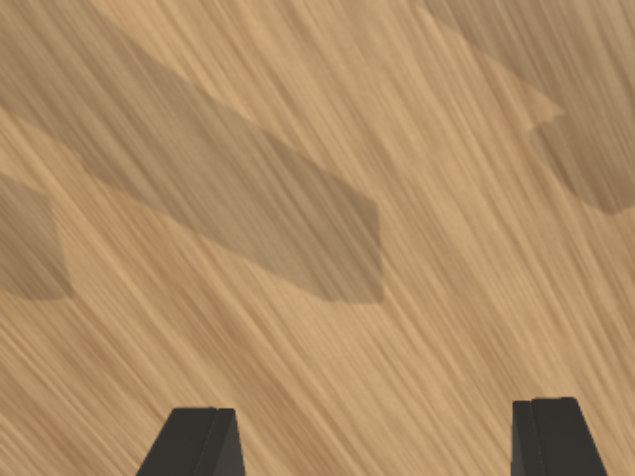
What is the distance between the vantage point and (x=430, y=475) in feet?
0.480

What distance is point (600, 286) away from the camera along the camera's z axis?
12.6cm

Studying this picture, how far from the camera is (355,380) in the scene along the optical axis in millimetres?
140

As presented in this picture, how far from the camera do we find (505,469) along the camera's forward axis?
0.470 ft

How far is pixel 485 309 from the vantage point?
0.430ft

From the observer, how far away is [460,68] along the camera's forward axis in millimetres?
116

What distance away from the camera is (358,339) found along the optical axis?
137mm
